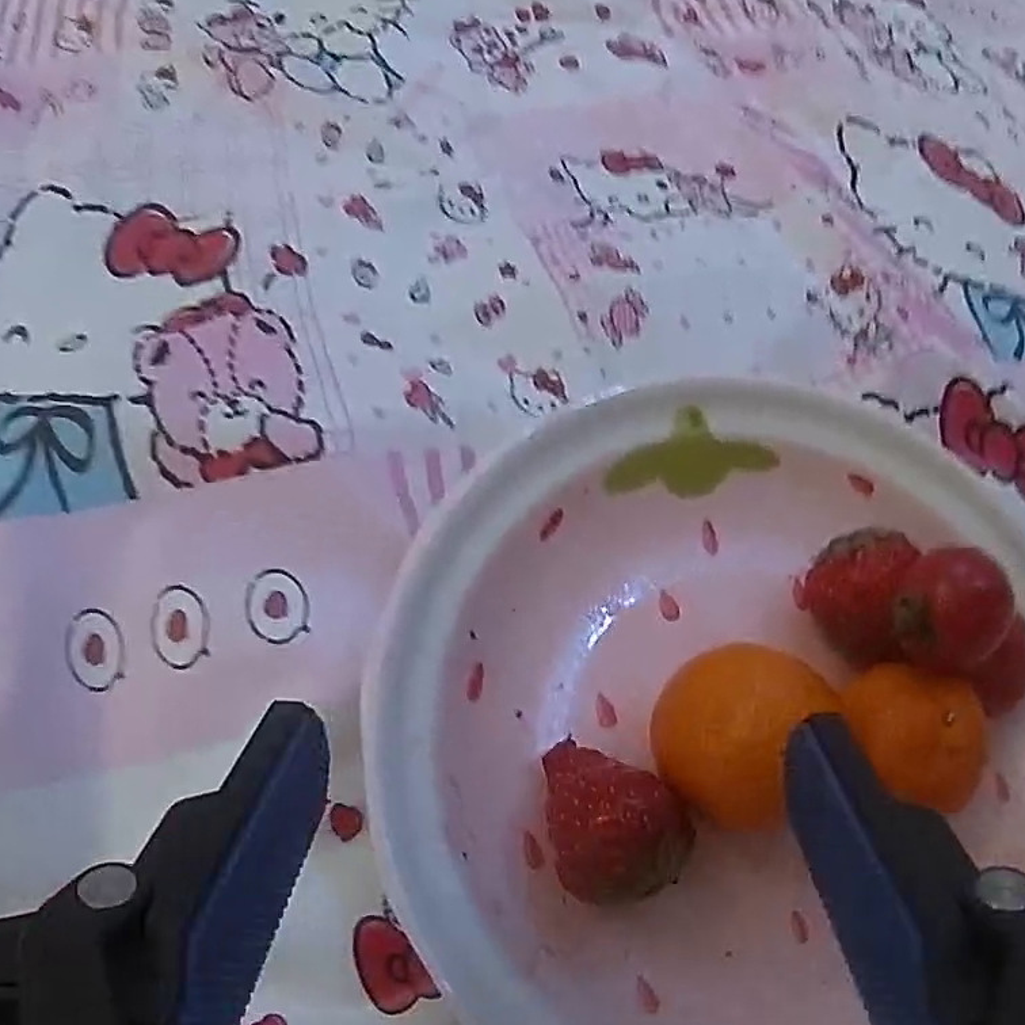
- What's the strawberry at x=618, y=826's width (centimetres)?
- Something like 2.9 centimetres.
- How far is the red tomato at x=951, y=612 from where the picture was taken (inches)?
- It's about 6.7 inches away.
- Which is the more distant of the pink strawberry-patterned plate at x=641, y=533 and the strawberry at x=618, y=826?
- The pink strawberry-patterned plate is further away.
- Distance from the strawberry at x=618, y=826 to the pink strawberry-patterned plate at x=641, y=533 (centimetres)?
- They're about 8.4 centimetres apart.
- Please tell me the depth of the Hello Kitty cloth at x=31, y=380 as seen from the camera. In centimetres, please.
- The camera is 18.5 centimetres from the Hello Kitty cloth at x=31, y=380.
